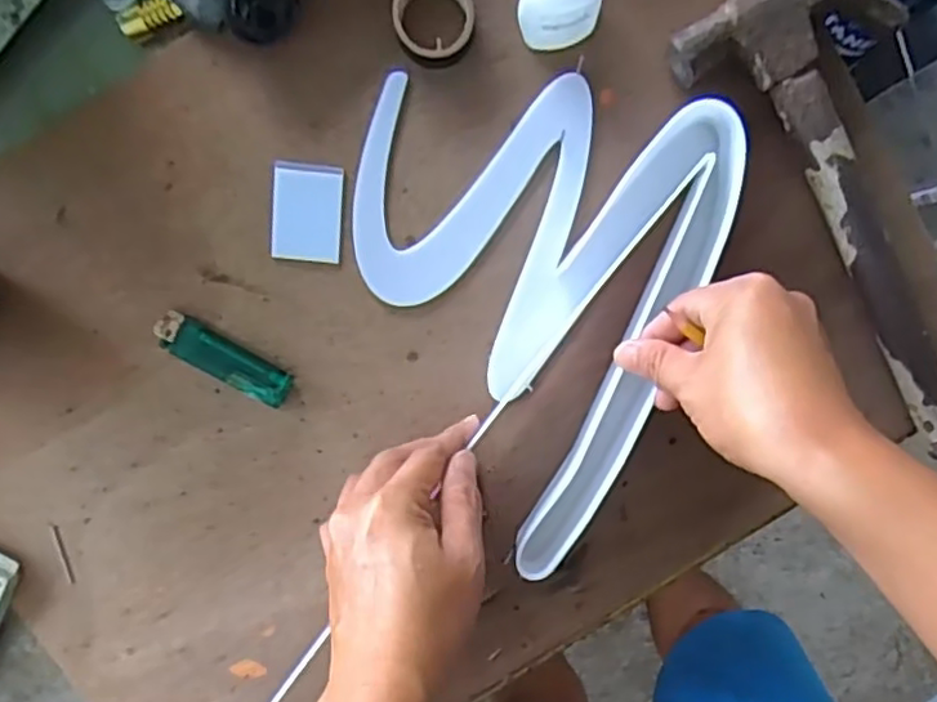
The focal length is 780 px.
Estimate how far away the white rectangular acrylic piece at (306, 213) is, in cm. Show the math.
Opposite edges: (306, 164), (306, 262)
Physical span: about 5.7 cm
Span in pixels = 262 - 164 = 98 px
Depth = focal length * physical span / span in pixels = 780 * 5.7 / 98 = 45.4 cm
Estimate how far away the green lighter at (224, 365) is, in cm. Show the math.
Opposite edges: (156, 322), (288, 397)
Physical span: about 9.0 cm
Span in pixels = sqrt((288 - 156)^2 + (397 - 322)^2) = 152 px
Depth = focal length * physical span / span in pixels = 780 * 9.0 / 152 = 46.2 cm
